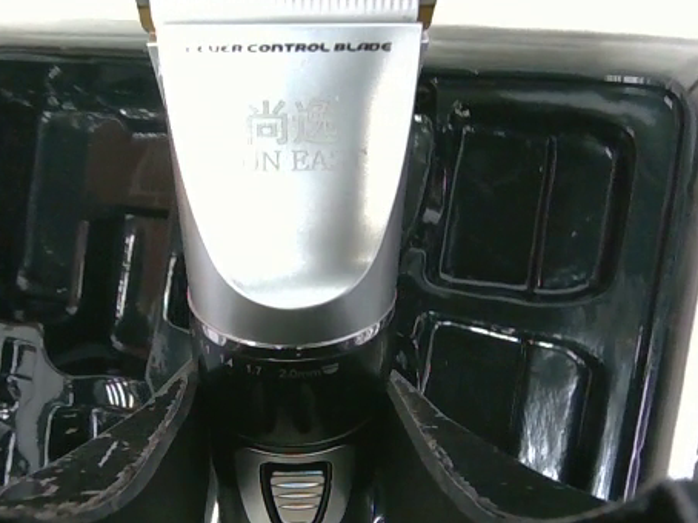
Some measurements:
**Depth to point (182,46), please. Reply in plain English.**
From the viewpoint of this photo, point (182,46) is 3.4 inches away.

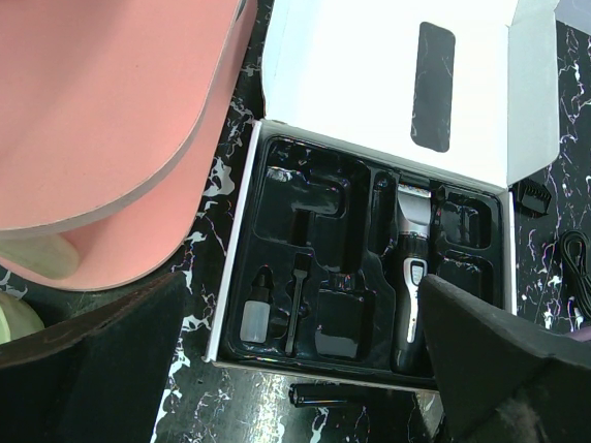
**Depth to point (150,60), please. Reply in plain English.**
From the viewpoint of this photo, point (150,60) is 7.8 inches away.

